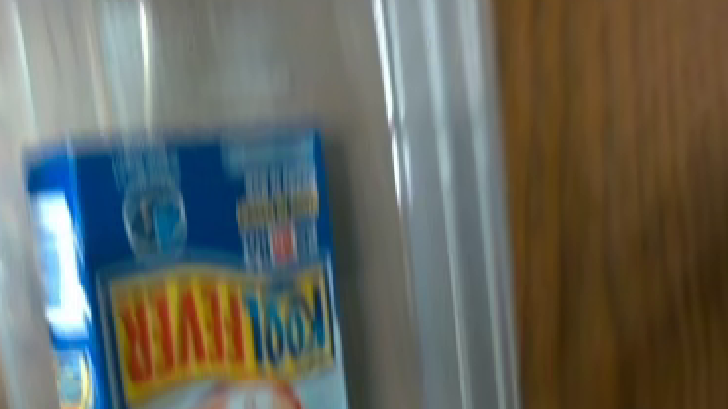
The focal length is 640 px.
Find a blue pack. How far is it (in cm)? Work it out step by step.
Pixel: (180, 221)
Edge pixels: (58, 376), (340, 348)
Apparent size = √((340 - 58)² + (376 - 348)²) = 283 px
Actual size ≈ 9.6 cm
Depth = focal length · actual size / apparent size = 640 · 9.6 / 283 = 21.7 cm
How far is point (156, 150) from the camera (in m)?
0.203
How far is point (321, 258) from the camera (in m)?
0.230
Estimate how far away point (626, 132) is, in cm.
25.9
